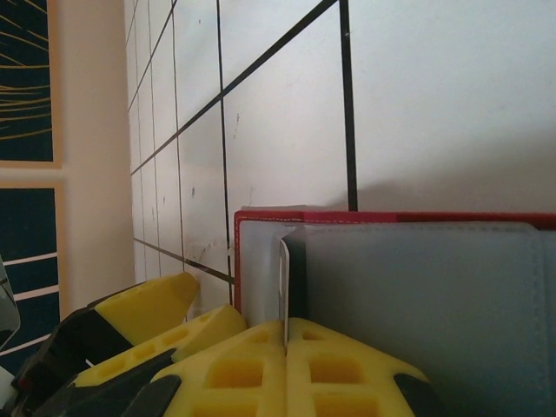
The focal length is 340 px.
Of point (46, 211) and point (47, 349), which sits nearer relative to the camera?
point (47, 349)

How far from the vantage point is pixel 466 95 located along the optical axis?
6.9cm

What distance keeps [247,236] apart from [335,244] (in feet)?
0.19

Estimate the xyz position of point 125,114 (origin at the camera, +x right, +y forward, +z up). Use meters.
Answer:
(-0.262, 0.587, 0.168)

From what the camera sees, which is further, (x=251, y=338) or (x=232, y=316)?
(x=232, y=316)

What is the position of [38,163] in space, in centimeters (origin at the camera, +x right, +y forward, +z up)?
(-37.8, 53.7, 7.6)

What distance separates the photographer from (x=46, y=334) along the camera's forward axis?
538 millimetres

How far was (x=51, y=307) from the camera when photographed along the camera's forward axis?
0.54 metres

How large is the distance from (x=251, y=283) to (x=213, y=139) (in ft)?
0.32

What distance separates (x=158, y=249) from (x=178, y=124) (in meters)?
0.15

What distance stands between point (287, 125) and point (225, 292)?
0.351 ft

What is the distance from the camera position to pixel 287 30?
0.412 ft

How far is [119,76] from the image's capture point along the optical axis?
1.916 feet

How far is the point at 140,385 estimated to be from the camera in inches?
4.29

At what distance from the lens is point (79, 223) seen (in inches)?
21.95

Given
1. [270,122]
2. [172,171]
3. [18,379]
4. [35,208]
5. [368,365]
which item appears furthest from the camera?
[35,208]

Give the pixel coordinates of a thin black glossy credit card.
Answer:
[284,278]

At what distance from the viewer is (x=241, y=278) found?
0.15 metres
